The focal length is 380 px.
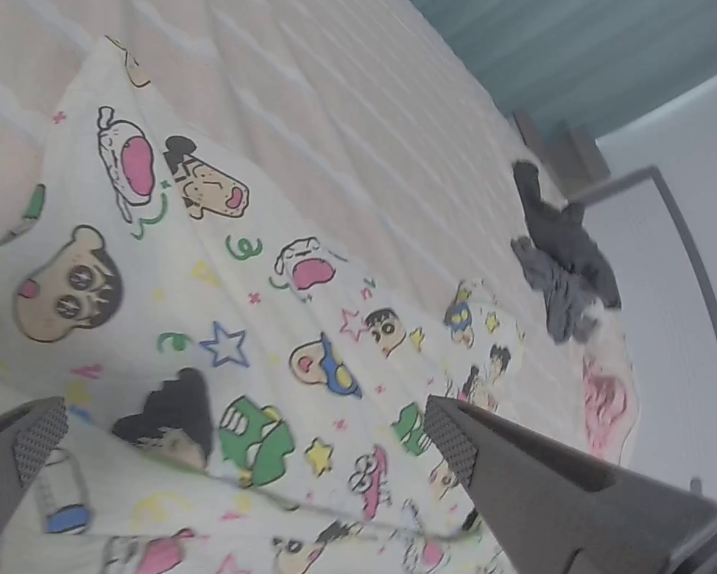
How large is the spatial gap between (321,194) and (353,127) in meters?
0.13

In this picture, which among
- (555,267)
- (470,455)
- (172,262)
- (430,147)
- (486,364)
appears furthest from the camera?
(555,267)

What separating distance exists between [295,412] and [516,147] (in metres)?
1.24

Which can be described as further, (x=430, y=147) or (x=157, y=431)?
(x=430, y=147)

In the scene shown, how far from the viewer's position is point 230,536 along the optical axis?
0.15 meters

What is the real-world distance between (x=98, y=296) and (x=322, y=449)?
0.16 m

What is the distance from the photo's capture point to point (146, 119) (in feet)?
0.59

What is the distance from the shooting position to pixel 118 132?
0.500 ft

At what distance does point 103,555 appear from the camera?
10.5 cm

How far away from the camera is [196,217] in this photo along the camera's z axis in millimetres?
200

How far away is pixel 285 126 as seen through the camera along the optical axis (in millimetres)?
303

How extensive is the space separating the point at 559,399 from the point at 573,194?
1314mm

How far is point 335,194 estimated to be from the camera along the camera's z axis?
330mm

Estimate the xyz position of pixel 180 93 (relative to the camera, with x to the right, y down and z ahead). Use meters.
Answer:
(-0.117, -0.131, 0.218)

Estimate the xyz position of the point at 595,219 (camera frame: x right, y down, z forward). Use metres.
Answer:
(1.042, -0.246, 1.591)

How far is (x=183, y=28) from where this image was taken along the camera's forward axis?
0.23 m

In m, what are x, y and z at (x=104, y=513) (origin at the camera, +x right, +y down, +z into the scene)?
(-0.084, 0.088, 0.111)

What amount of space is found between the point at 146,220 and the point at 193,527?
0.14 metres

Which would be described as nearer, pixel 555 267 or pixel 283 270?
pixel 283 270

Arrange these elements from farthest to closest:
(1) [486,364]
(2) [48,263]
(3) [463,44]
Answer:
(3) [463,44] > (1) [486,364] > (2) [48,263]

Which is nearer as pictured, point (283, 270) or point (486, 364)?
point (283, 270)

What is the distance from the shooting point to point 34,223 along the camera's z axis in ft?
0.42

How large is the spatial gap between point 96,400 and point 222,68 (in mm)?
255
